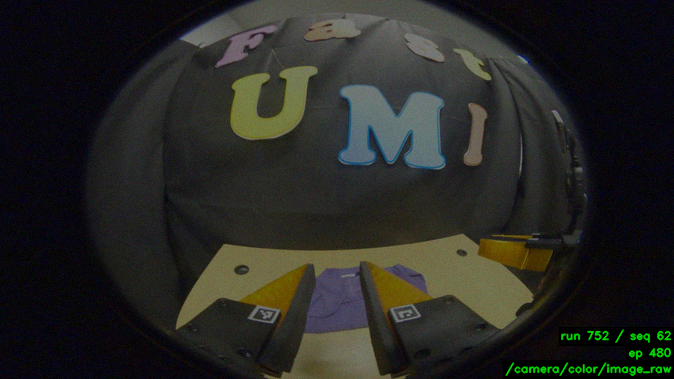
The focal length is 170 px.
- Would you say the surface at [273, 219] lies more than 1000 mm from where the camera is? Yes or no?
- No.
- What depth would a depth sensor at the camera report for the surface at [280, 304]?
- It's roughly 69 mm from the lens.
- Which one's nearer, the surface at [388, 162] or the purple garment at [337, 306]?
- Closer: the purple garment at [337, 306]
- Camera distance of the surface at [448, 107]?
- The surface at [448, 107] sits about 463 mm away.
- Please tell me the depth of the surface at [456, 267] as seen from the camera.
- I'd say 451 mm.
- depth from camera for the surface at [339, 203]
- Depth: 597 mm.
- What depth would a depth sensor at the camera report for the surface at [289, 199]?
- Maybe 588 mm.
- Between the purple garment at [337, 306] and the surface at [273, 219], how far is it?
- approx 423 mm
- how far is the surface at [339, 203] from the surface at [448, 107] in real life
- Around 612 mm.
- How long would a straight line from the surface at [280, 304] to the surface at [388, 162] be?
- approx 543 mm
